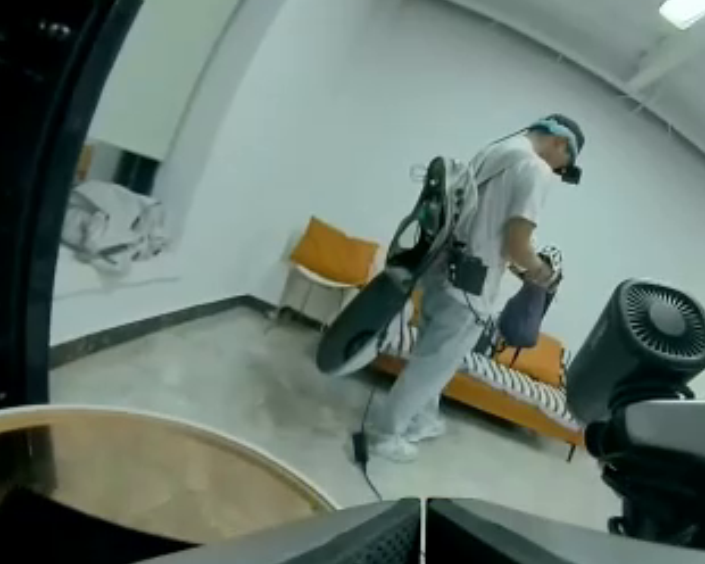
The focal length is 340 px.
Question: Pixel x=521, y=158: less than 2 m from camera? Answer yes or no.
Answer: Yes

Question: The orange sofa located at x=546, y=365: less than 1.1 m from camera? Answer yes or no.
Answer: No

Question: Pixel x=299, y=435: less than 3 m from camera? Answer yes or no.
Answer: Yes

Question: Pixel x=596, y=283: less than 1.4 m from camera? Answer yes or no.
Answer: No

